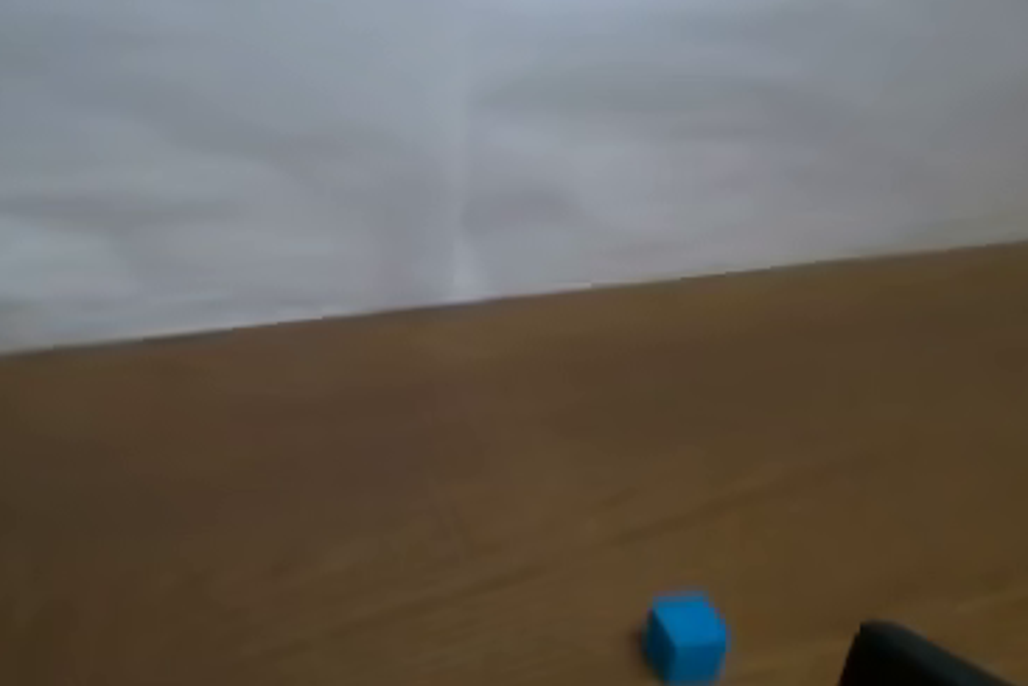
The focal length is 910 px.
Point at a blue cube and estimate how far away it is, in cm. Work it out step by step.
Pixel: (687, 634)
Endpoints: (645, 639), (726, 639)
Apparent span = 726 - 645 = 81 px
Physical span ≈ 3.5 cm
Depth = focal length × physical span / apparent span = 910 × 3.5 / 81 = 39.3 cm
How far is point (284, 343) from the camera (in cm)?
67.4
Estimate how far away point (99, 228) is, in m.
0.635
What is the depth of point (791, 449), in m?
0.564
